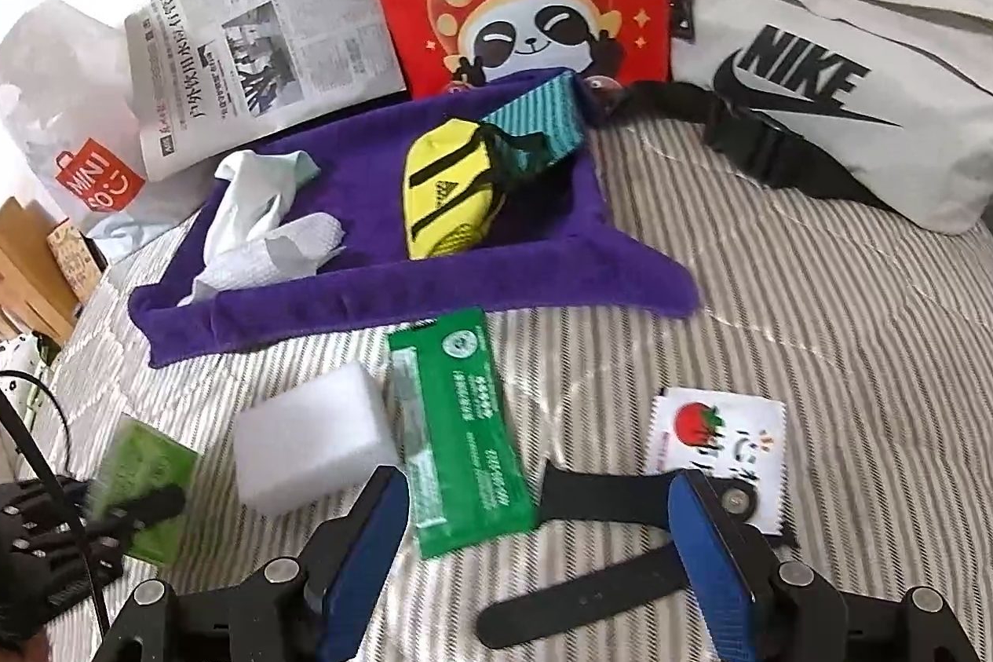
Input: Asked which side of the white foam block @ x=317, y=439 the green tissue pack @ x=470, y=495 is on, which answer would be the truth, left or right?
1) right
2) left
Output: 1)
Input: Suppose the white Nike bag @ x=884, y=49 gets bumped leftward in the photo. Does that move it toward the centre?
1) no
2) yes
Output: 2)
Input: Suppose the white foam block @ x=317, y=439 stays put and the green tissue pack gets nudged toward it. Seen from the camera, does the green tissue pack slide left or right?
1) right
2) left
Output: 2)
